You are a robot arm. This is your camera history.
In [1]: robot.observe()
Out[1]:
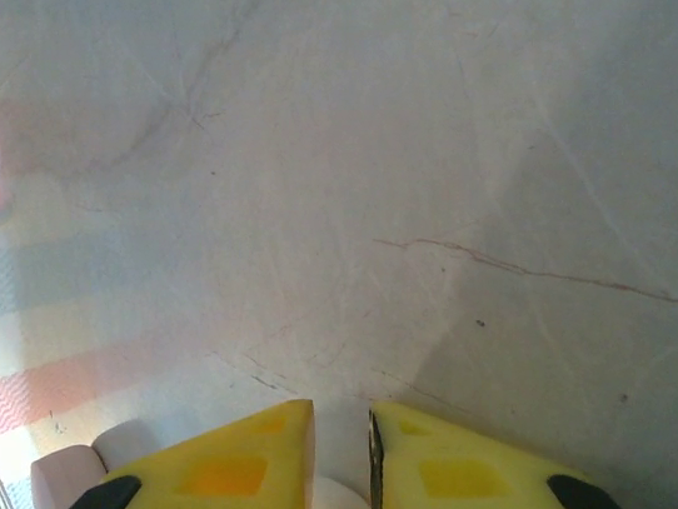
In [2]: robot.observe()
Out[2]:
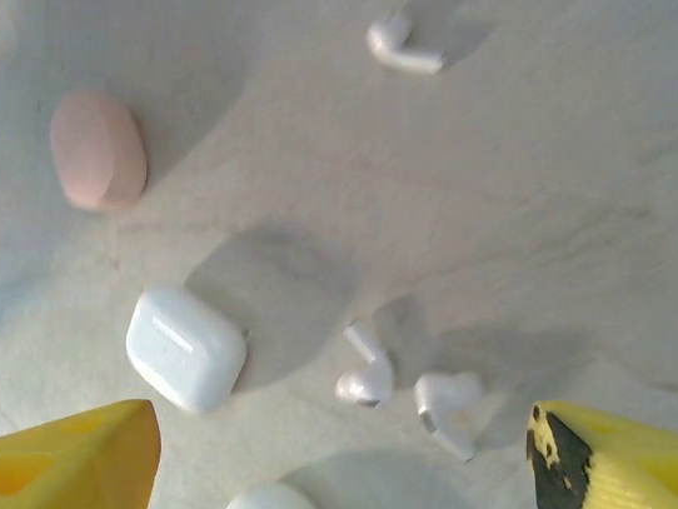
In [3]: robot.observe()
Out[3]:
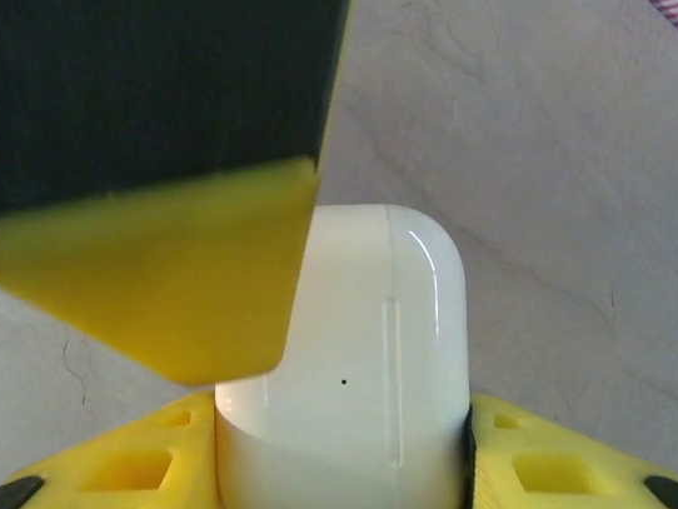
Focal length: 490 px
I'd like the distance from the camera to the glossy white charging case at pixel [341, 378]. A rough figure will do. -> 8 cm
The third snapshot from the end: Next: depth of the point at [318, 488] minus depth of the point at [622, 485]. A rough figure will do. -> 5 cm
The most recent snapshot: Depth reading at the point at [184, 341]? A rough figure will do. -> 7 cm
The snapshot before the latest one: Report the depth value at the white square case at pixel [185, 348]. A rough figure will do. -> 21 cm
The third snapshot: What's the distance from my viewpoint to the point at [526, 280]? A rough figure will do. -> 30 cm
